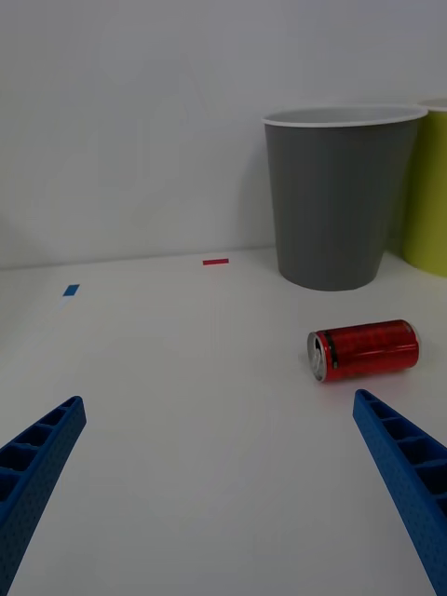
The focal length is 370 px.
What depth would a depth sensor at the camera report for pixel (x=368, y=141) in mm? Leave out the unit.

406

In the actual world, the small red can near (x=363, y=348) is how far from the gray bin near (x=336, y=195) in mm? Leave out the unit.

199

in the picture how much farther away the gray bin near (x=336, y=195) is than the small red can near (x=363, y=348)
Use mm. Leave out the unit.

90

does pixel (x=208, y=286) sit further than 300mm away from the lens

Yes

